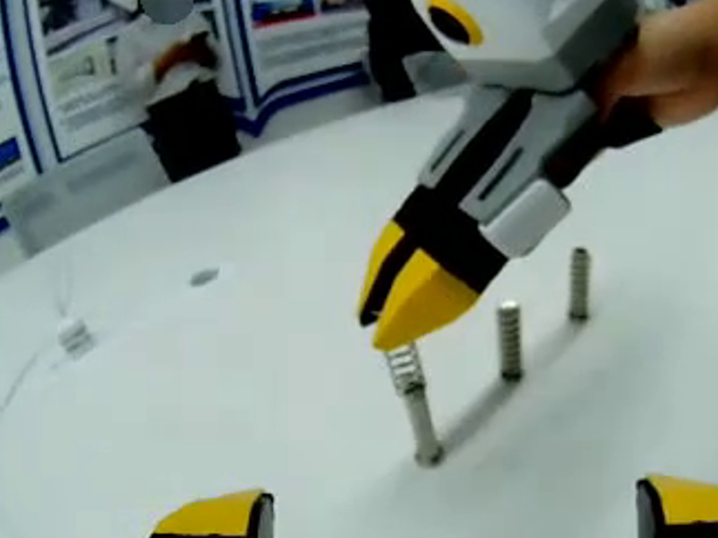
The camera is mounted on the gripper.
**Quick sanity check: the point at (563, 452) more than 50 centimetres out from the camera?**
No.

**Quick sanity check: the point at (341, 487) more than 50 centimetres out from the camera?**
No.

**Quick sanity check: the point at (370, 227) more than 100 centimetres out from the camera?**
No.

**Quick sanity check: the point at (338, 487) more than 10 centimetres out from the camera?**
Yes.

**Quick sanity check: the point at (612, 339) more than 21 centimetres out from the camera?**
Yes.

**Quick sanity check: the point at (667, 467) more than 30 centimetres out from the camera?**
No.

